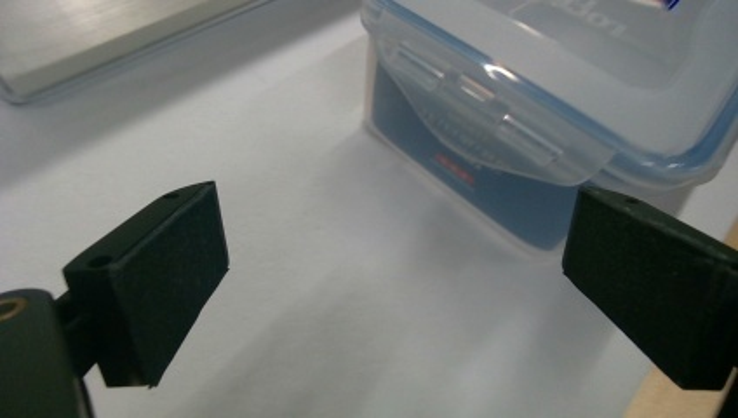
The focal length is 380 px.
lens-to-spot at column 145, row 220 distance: 7 cm
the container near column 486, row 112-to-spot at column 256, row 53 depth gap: 9 cm
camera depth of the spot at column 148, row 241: 7 cm
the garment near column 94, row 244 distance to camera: not in this picture
